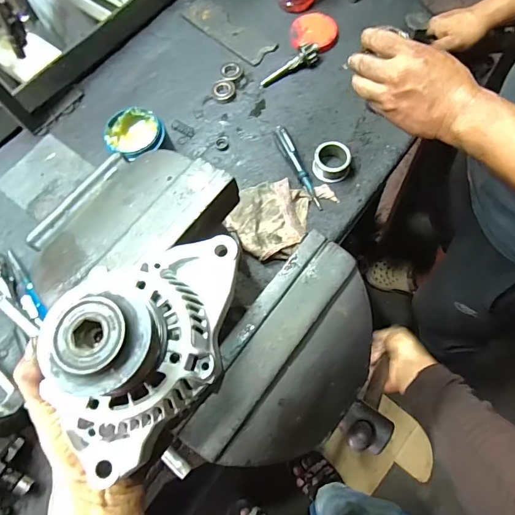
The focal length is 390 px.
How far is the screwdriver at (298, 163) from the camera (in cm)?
66.5
